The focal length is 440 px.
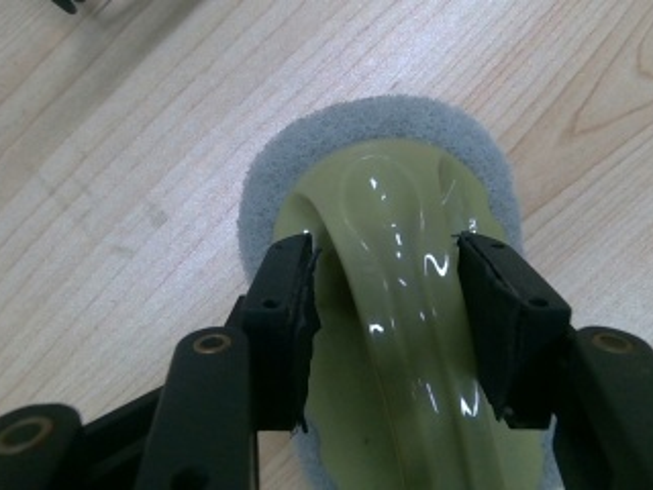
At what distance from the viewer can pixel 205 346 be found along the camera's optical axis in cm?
7.1

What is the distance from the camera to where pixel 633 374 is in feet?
0.199

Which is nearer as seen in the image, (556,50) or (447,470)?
(447,470)

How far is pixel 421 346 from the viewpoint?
8.6 centimetres

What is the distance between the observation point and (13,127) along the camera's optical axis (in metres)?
0.147

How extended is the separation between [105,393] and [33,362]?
0.026m

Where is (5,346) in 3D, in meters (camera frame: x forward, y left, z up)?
(0.153, 0.109, -0.034)

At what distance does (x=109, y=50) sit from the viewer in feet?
0.474

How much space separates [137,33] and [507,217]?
0.433ft

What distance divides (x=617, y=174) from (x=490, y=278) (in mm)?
92

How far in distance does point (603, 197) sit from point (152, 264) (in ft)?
0.491

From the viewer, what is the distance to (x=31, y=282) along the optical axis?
15.0cm

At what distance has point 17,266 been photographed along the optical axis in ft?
0.493

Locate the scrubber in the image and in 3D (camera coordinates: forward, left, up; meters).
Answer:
(388, 256), at (0.087, -0.012, -0.002)

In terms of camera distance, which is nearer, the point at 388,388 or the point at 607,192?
the point at 388,388

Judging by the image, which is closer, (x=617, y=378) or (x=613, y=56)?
(x=617, y=378)

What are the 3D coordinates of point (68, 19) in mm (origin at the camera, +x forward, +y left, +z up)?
(144, 83, 73)

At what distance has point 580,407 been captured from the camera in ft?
0.210
